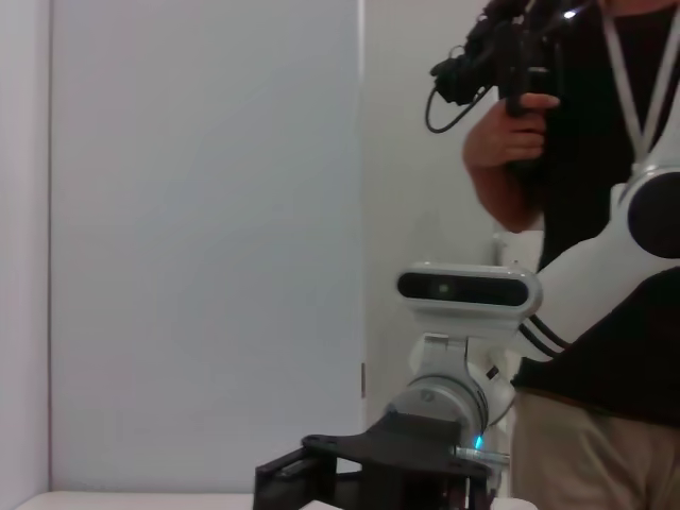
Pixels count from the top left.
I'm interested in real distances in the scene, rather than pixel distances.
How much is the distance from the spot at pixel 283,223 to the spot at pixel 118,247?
203 millimeters

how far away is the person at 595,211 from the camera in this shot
782 millimeters

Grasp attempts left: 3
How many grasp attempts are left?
There are 3 grasp attempts left.

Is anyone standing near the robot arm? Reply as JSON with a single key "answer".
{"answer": "yes"}

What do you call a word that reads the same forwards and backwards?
It's called a palindrome.

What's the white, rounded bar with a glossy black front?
a camera mounted on the arm

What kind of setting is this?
It's a plain indoor space with pale walls or panels behind the robot arm.

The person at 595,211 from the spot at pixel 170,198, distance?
511 millimeters

